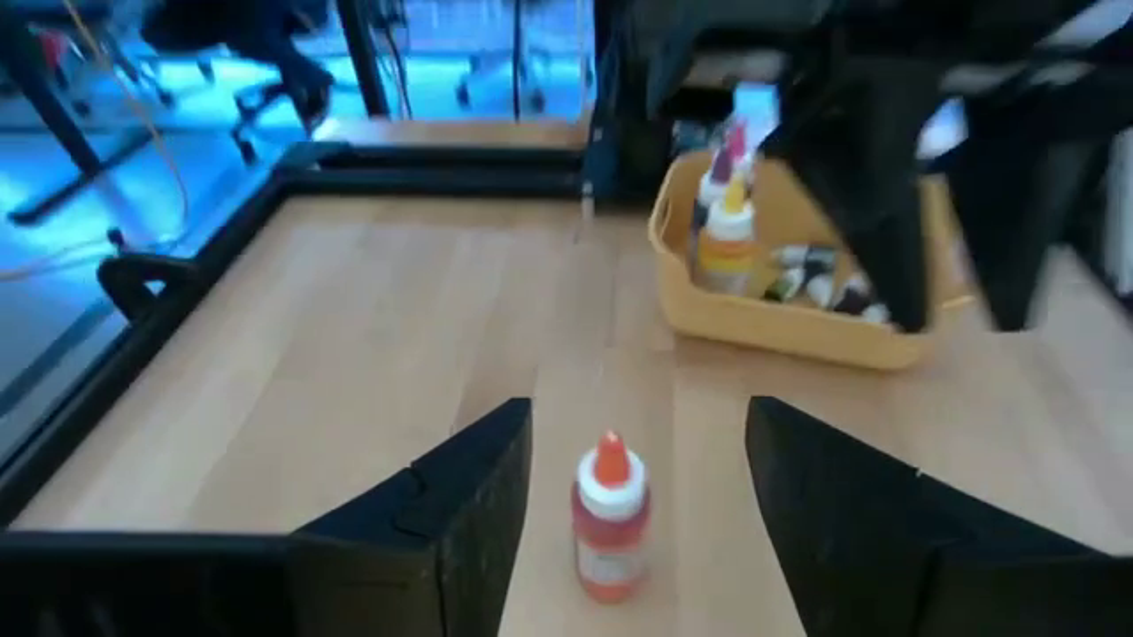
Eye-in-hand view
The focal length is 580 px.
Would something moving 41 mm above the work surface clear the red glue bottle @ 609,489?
No.

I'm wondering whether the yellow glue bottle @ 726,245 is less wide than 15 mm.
No.

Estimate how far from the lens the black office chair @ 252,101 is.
Close to 2671 mm.

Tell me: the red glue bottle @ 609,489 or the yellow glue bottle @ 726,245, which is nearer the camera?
The red glue bottle, by the look of it.

